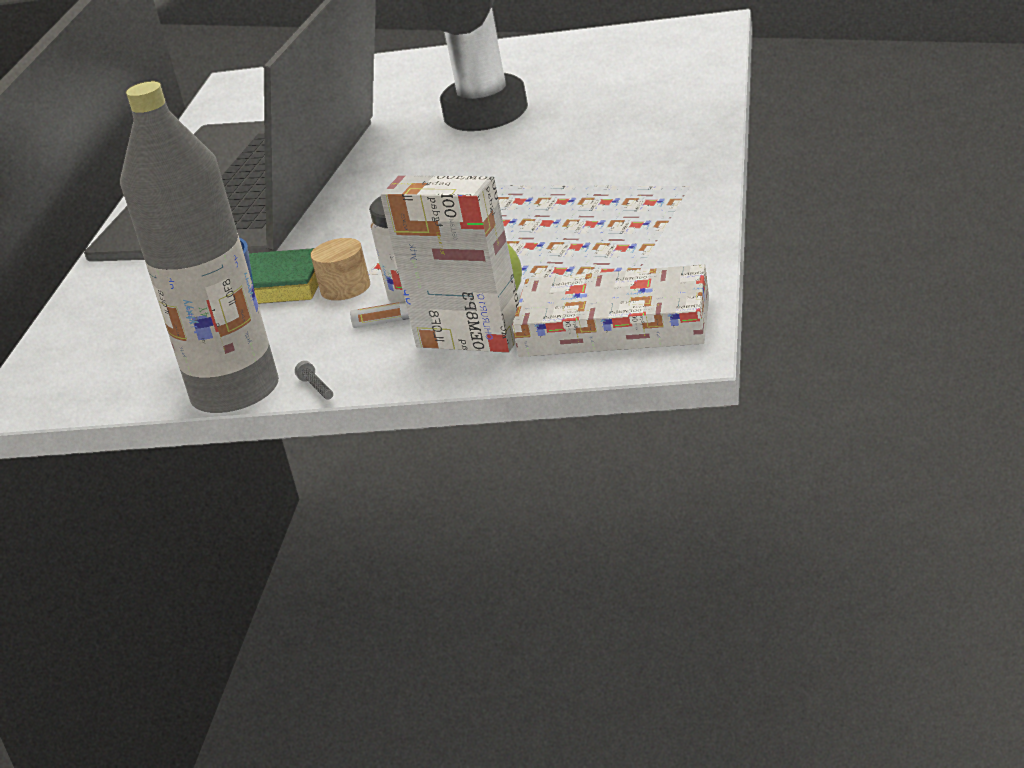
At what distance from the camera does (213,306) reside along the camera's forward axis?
1552 millimetres

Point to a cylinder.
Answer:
(340, 269)

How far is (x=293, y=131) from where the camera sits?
186.4cm

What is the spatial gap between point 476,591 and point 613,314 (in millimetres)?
1058

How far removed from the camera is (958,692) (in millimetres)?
2195

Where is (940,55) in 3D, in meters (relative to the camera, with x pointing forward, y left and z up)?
(3.943, -0.992, 0.760)

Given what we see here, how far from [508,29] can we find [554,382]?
3.167 metres

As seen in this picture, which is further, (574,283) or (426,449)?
(426,449)

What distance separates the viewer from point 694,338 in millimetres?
1562

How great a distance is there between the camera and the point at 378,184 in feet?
6.548

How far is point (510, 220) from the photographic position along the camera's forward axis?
72.95 inches

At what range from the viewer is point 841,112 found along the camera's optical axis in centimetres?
377.1

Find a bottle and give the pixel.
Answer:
(194, 259)

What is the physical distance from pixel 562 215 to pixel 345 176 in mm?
324

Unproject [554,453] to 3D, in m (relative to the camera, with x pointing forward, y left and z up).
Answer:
(2.822, -0.070, -0.115)

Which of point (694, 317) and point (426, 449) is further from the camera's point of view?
point (426, 449)

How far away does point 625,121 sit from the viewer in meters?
2.027

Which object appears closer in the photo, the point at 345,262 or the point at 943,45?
the point at 345,262

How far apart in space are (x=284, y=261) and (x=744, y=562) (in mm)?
983
